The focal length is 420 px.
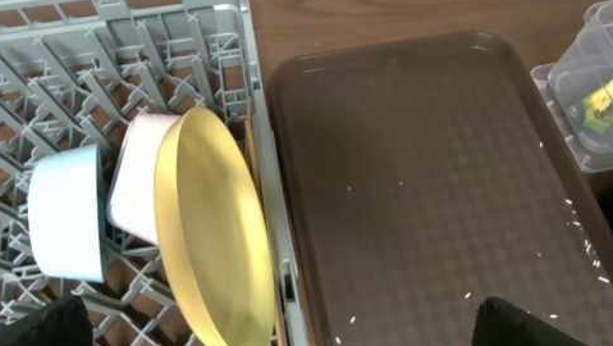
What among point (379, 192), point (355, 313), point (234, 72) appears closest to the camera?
point (355, 313)

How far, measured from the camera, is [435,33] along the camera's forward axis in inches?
21.16

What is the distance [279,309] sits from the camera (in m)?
0.321

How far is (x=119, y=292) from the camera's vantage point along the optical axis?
1.270 ft

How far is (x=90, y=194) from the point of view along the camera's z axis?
303 millimetres

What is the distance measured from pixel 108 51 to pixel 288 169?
256mm

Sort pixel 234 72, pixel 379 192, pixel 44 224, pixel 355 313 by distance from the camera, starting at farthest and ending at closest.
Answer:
pixel 234 72
pixel 379 192
pixel 355 313
pixel 44 224

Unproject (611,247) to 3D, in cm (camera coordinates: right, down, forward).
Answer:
(29.2, 7.2, 41.7)

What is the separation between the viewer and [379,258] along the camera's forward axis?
0.412 meters

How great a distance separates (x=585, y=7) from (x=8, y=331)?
27.07 inches

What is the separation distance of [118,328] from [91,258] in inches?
4.08

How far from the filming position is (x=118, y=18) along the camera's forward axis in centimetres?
45.5

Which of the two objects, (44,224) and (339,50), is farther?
(339,50)

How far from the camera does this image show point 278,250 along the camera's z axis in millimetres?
317

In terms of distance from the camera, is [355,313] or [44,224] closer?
[44,224]

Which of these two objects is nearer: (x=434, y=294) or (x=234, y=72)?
(x=434, y=294)

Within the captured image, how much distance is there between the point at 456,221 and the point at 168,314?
0.297m

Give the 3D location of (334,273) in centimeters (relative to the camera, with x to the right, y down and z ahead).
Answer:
(2.6, 9.7, 40.4)

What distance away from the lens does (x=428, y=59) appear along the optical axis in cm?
51.5

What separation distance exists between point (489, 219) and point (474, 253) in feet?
0.133

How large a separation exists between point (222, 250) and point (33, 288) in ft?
0.674

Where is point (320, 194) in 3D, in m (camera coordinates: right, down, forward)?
(0.014, 0.022, 0.437)

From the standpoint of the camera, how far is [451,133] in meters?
0.473
